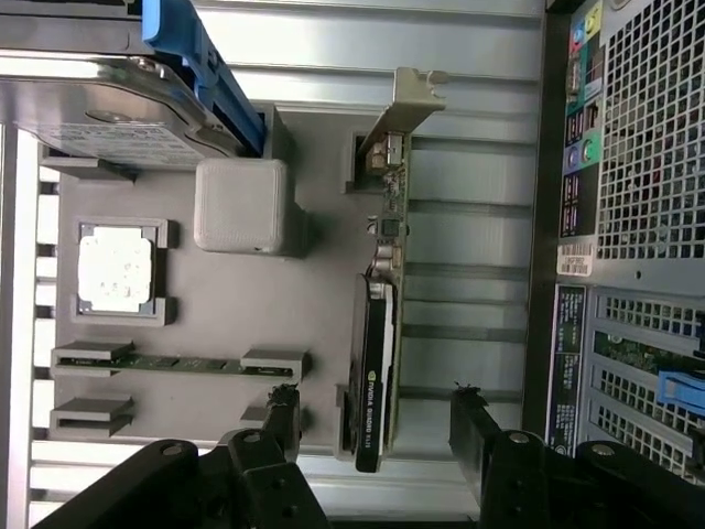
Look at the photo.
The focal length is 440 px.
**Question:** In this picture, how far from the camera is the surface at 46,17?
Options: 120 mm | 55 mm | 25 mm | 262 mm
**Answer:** 120 mm

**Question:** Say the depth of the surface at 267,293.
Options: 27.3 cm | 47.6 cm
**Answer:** 27.3 cm

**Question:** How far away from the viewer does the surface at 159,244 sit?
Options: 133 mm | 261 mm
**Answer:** 261 mm

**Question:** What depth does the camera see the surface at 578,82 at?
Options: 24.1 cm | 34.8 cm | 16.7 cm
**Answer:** 24.1 cm

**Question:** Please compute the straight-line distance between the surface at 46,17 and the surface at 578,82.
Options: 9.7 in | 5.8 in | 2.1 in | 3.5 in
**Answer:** 9.7 in

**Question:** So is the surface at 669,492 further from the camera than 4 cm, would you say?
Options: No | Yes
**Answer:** Yes

